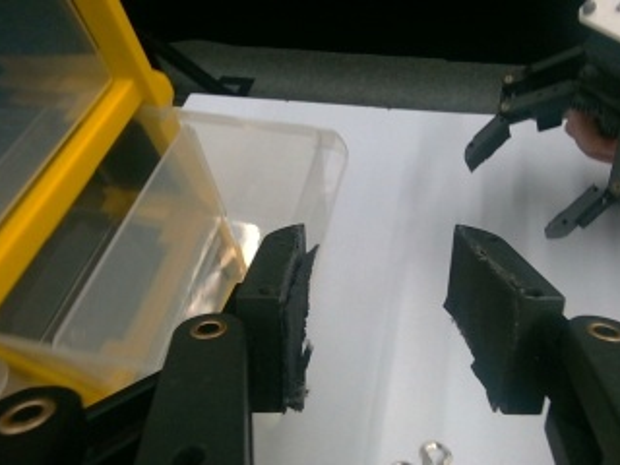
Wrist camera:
The point at <440, 154> appears at a camera distance of 43.9cm.
Comparing the point at <533, 76> and the point at <310, 338>, the smaller distance from the camera belongs to the point at <533, 76>.
The camera's distance to the point at <512, 198> comes out to 39.6cm.
The distance of the point at <279, 105> from the point at <440, 154> is about 20.3cm.
The camera is separated from the point at <279, 105> by 51.4cm.
